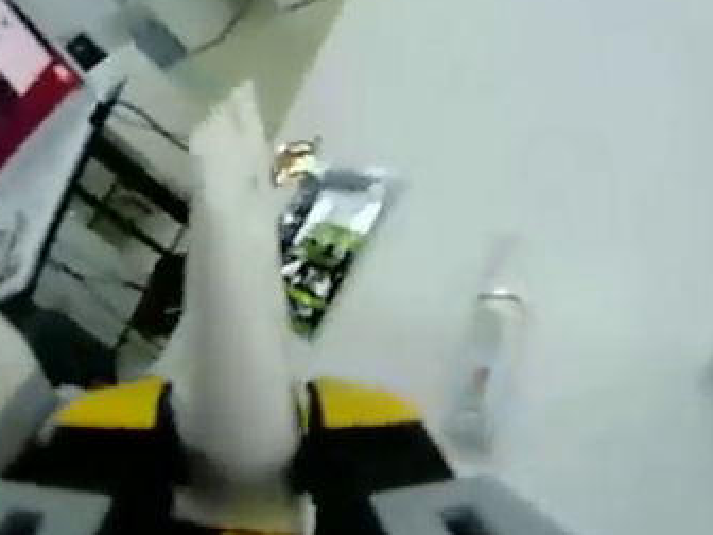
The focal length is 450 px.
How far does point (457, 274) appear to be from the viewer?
0.986ft

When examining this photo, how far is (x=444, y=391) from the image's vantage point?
26.4 centimetres

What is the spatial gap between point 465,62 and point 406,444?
40.5 cm

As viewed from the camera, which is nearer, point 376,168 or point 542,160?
point 542,160

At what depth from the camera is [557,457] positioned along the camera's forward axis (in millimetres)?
209

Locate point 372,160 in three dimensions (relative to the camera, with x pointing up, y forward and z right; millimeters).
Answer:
(98, 404, 16)

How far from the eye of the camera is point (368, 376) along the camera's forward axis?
11.63 inches

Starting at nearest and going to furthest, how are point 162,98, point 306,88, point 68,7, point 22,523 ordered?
1. point 22,523
2. point 306,88
3. point 162,98
4. point 68,7

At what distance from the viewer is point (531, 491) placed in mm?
206

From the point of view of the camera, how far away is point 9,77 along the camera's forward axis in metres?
0.360

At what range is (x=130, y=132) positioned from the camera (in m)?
1.668

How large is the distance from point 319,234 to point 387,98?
0.543 feet

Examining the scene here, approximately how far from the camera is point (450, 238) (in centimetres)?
31.7

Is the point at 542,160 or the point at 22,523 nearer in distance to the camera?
the point at 22,523

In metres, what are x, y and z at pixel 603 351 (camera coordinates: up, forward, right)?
(-0.053, 0.223, 0.143)

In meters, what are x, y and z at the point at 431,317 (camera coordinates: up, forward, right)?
(-0.034, 0.295, 0.051)

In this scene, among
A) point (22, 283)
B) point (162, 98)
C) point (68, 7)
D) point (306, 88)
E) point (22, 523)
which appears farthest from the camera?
point (68, 7)

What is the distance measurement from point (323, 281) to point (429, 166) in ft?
0.419

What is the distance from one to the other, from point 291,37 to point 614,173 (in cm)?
263.0

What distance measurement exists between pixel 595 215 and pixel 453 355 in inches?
5.02

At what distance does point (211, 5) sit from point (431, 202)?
3.565 meters

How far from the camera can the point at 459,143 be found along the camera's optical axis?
1.166 feet

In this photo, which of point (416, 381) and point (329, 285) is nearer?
point (416, 381)
